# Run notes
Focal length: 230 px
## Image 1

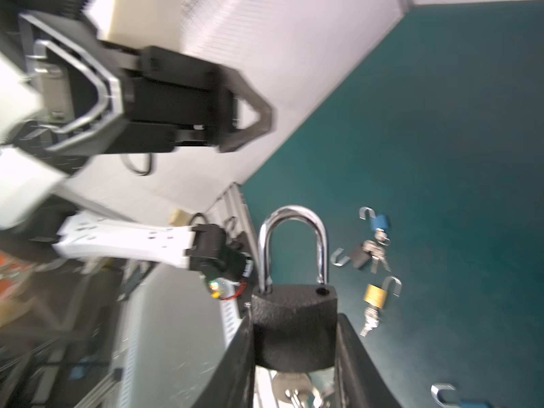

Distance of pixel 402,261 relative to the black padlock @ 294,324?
317 mm
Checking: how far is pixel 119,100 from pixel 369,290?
364 mm
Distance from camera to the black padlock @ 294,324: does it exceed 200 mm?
Nope
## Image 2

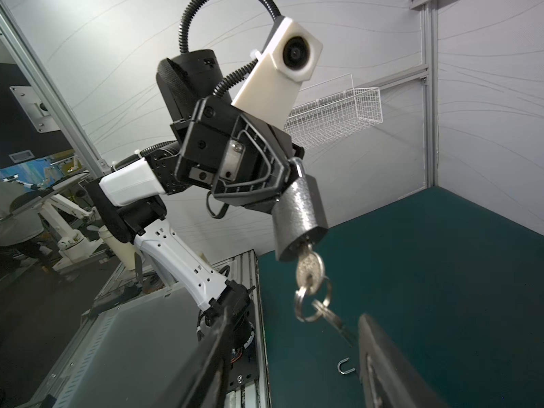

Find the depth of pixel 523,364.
339 mm
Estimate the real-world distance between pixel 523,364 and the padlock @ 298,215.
520 mm
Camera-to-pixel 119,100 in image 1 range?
124 mm
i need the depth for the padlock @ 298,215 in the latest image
103 mm
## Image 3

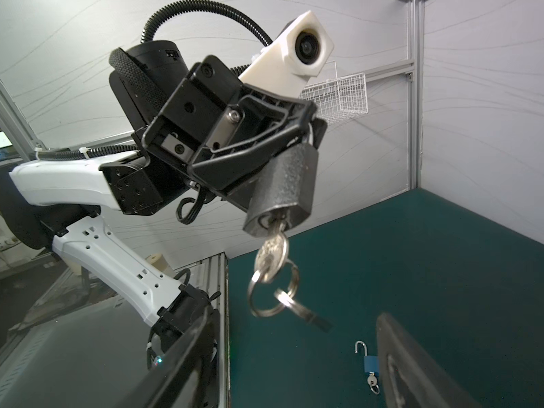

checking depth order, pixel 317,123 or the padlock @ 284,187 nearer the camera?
The padlock @ 284,187
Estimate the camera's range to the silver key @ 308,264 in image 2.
98 mm
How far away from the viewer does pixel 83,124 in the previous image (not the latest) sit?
653 mm
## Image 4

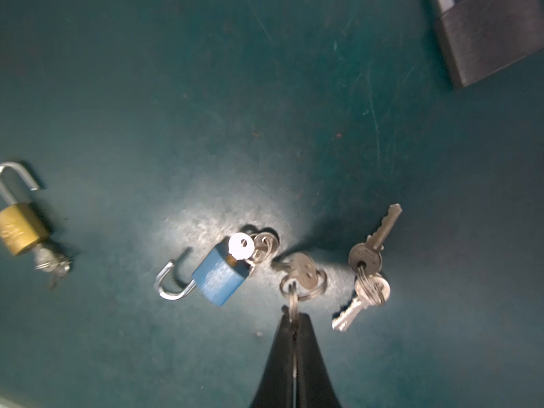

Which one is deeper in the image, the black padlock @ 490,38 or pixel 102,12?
Pixel 102,12
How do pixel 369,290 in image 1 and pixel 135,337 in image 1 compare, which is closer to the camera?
Pixel 369,290 in image 1
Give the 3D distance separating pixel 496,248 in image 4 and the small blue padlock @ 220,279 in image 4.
144 mm
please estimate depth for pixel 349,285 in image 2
583 mm
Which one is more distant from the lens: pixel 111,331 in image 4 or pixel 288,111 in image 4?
Pixel 111,331 in image 4
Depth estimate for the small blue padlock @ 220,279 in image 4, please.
133 mm
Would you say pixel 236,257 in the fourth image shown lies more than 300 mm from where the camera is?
Nope
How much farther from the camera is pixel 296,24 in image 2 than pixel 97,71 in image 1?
41 mm
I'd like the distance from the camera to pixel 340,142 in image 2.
743 mm
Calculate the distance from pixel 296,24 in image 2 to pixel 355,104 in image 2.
597 mm
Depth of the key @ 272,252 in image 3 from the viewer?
82 mm
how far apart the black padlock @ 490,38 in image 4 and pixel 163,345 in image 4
238 mm
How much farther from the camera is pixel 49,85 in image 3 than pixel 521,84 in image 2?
98 mm
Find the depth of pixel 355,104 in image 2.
681 mm
